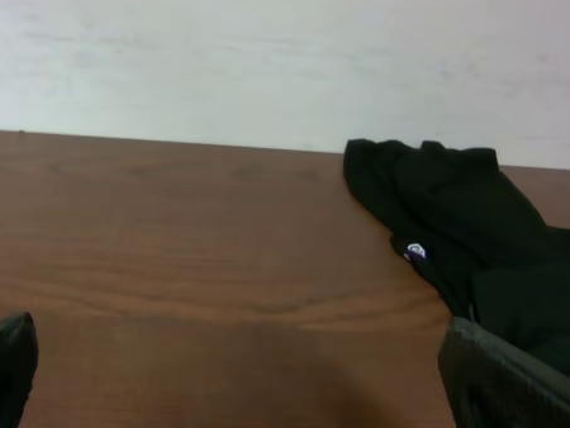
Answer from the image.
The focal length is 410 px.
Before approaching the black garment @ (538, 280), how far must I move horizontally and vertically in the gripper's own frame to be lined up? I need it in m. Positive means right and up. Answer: (0.252, -0.134)
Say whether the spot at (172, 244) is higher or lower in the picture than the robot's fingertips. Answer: higher
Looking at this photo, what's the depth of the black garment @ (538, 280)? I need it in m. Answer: 0.343
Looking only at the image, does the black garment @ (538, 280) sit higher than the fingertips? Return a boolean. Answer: true
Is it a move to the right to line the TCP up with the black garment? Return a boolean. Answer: true
